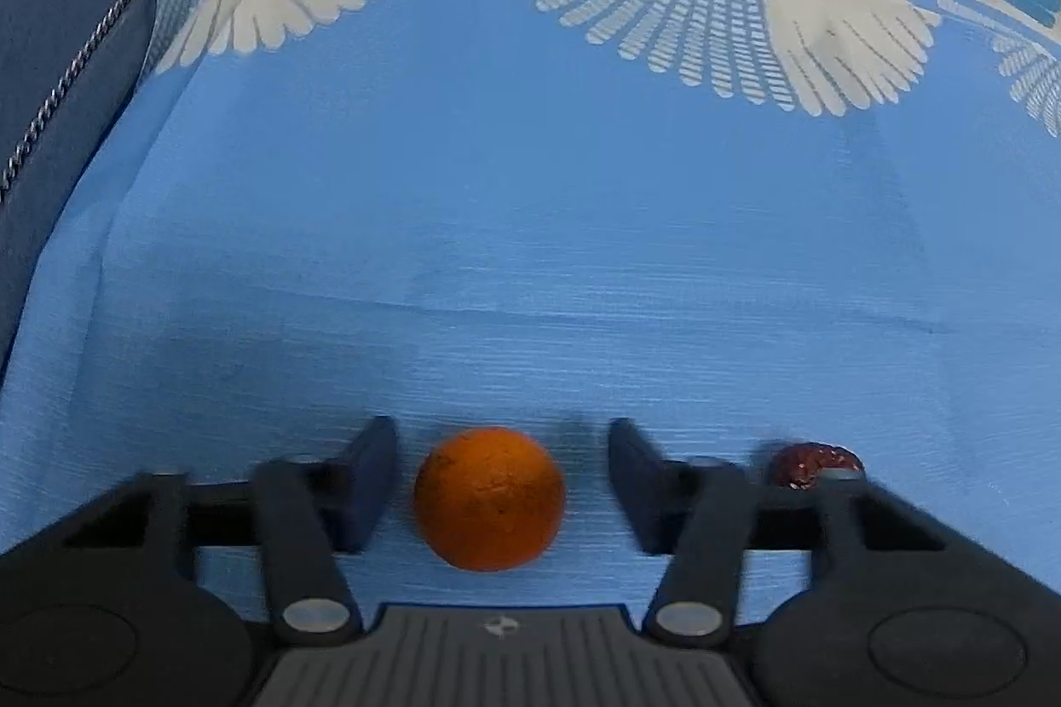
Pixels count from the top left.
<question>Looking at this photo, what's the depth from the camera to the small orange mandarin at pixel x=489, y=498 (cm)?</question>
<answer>Close to 14.2 cm.</answer>
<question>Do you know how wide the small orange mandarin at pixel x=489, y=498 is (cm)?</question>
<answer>Close to 3.7 cm.</answer>
